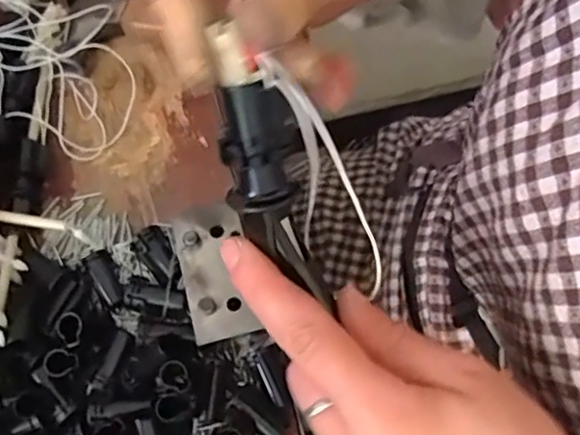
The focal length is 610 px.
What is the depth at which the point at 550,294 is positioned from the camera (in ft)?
0.740

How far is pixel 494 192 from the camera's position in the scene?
0.257 meters

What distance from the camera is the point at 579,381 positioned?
219 millimetres

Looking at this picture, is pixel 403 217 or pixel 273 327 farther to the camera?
pixel 403 217

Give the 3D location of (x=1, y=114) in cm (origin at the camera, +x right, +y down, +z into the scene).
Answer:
(-18.6, -6.7, 39.6)

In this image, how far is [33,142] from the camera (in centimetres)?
40.5

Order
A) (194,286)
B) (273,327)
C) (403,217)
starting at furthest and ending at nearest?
(403,217), (194,286), (273,327)

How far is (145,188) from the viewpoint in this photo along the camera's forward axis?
409 millimetres

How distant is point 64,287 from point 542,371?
26.6 centimetres

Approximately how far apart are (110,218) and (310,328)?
24.1 cm

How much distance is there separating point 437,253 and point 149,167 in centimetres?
20.1

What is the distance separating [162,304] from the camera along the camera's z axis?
367mm

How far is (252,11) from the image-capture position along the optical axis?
0.561 feet

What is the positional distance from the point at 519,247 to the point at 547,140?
1.90 inches

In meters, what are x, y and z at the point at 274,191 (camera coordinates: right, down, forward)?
(-0.005, -0.008, 0.199)

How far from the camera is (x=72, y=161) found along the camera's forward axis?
412mm

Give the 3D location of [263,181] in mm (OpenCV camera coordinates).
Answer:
(-9, -12, 198)

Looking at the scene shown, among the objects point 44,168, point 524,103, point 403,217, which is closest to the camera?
point 524,103

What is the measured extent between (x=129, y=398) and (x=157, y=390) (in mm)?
16

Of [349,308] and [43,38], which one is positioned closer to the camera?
[349,308]

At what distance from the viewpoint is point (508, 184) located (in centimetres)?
24.5

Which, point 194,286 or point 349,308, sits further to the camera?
point 194,286

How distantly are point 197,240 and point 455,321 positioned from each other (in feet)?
0.549
